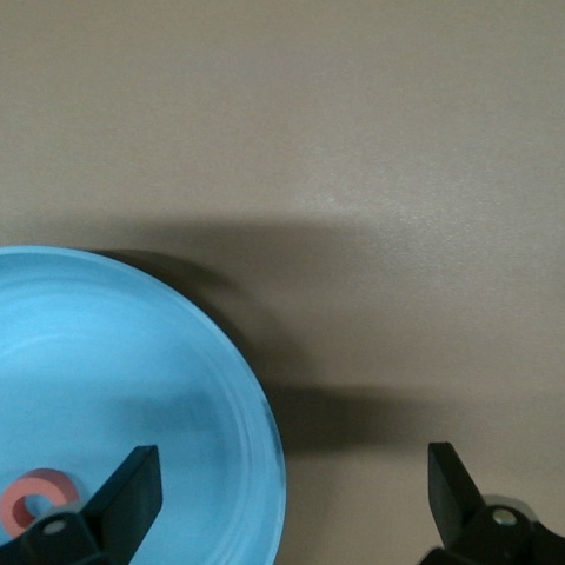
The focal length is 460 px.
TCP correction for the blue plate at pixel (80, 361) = left 9.8 centimetres; up 2.0 centimetres
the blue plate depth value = 20.3 centimetres
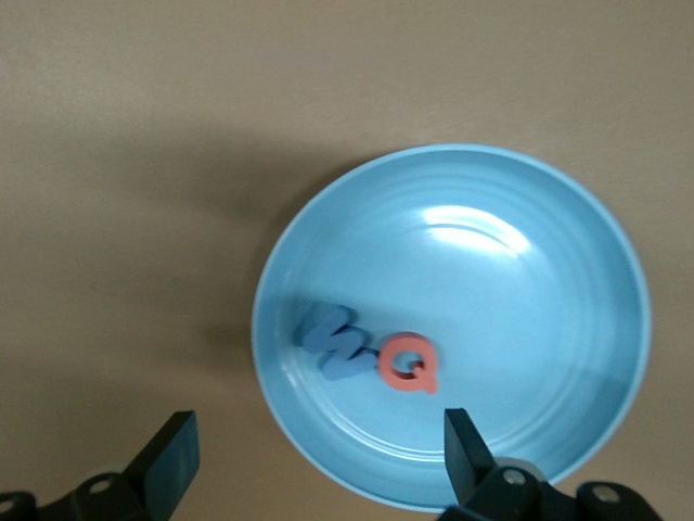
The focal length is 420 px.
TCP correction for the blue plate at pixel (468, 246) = right 7.5 centimetres; up 6.1 centimetres
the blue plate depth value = 22.4 centimetres
